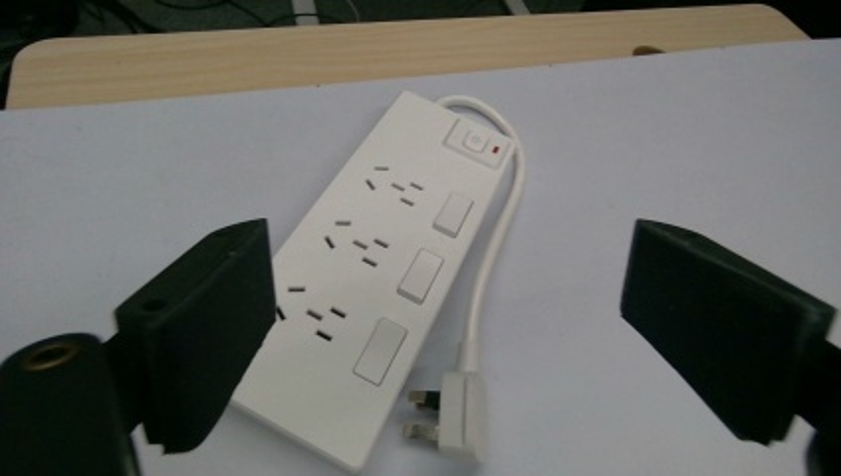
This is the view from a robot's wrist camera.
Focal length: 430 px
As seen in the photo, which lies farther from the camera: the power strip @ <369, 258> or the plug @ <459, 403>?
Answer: The power strip.
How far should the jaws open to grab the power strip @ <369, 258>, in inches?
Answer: 3.3 inches.
